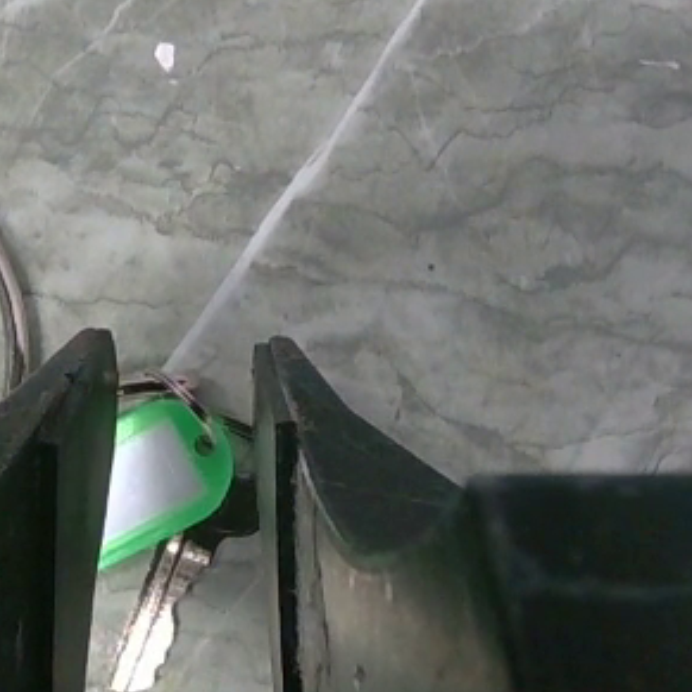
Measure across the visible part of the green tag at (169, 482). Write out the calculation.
Actual size ≈ 2.3 cm
Edge pixels: (162, 541), (181, 402)
Size in pixels = √((181 − 162)² + (541 − 402)²) = 140 px
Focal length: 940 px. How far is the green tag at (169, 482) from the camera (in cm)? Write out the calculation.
Distance from the camera = focal length × actual size ÷ size in pixels = 940 × 2.3 ÷ 140 = 15.4 cm
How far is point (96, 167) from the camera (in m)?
0.17
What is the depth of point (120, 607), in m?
0.17
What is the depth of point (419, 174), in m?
0.16
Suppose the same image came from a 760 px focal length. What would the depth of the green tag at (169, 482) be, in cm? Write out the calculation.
Distance from the camera = focal length × actual size ÷ size in pixels = 760 × 2.3 ÷ 140 = 12.5 cm
